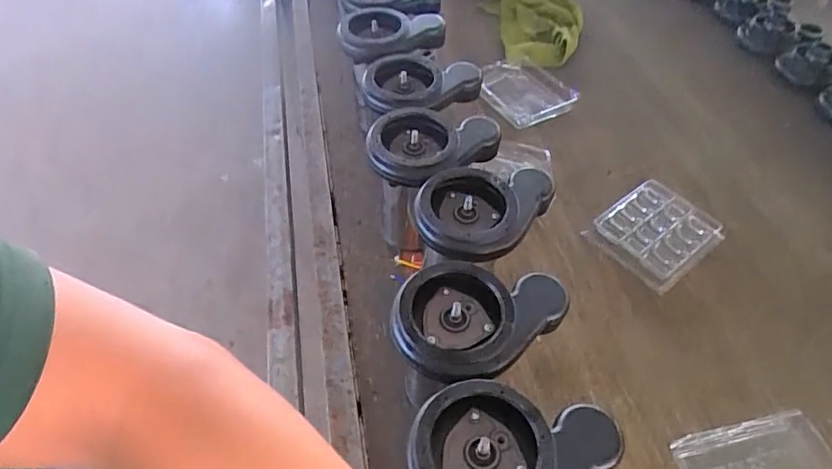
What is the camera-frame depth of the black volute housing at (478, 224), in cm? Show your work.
Edge pixels: (411, 207), (547, 209)
True size parallel to the image plane ~ 15.3 cm
Apparent size = sqrt((547 - 411)**2 + (209 - 207)**2) = 136 px
Focal length ~ 530 px
Depth = focal length * true size / apparent size = 530 * 15.3 / 136 = 59.6 cm
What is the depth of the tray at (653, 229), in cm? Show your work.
Edge pixels: (615, 202), (695, 265)
True size parallel to the image plane ~ 15.1 cm
Apparent size = sqrt((695 - 615)**2 + (265 - 202)**2) = 102 px
Depth = focal length * true size / apparent size = 530 * 15.1 / 102 = 78.5 cm
